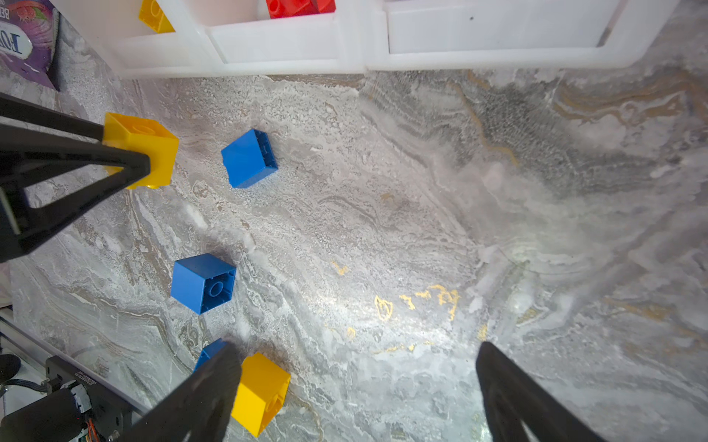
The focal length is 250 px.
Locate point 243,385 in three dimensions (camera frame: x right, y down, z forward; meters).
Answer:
(-0.089, 0.125, 0.195)

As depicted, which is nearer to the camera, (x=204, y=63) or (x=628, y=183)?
(x=628, y=183)

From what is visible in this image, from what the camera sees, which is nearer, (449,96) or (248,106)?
(449,96)

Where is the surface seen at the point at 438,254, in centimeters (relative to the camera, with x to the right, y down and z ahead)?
(5.4, 2.4, 16.4)

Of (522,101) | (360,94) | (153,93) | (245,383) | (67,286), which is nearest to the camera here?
(522,101)

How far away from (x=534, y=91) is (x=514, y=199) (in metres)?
0.057

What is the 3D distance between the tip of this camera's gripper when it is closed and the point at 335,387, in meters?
0.132

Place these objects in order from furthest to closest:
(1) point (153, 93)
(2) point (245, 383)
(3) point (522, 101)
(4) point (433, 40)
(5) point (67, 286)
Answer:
(5) point (67, 286)
(1) point (153, 93)
(2) point (245, 383)
(3) point (522, 101)
(4) point (433, 40)

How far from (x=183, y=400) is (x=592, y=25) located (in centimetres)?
18.7

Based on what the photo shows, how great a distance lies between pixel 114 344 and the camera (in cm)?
31.8

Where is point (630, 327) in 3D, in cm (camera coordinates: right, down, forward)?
(14.4, 5.5, 13.0)

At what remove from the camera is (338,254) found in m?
0.191

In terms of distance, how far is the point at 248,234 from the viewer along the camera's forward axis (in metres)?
0.223

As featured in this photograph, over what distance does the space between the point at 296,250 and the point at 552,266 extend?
6.80 inches

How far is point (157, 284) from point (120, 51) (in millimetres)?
214

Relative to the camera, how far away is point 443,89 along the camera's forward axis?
0.156m

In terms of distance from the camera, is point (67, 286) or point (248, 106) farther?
point (67, 286)

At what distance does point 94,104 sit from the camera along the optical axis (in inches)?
11.74

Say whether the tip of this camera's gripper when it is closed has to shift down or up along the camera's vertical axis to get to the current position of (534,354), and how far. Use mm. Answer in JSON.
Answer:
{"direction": "down", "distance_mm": 26}

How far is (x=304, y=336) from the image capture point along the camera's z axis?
0.682 ft

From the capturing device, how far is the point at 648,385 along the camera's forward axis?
0.129m

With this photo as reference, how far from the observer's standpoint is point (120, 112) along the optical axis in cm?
28.1

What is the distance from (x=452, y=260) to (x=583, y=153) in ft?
0.288

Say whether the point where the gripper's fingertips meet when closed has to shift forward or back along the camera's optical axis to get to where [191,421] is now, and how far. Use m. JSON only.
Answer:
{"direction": "back", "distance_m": 0.025}

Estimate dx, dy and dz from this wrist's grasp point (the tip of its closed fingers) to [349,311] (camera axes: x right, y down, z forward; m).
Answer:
(-0.004, 0.018, 0.096)

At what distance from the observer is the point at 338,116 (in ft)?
0.601

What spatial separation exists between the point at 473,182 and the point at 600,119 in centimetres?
6.6
